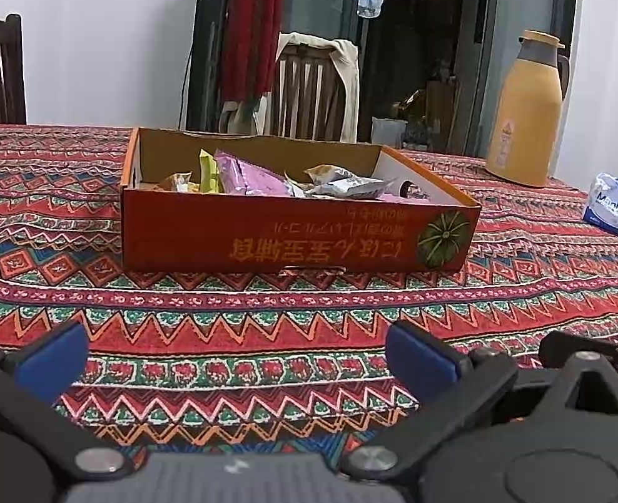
1. how far away is pixel (x=607, y=107) from the camera in this shot
2.61 m
2. Range to pixel (x=222, y=437)?
0.22 m
3. Estimate the distance that separates pixel (x=222, y=437) and pixel (x=376, y=56).
3.88 m
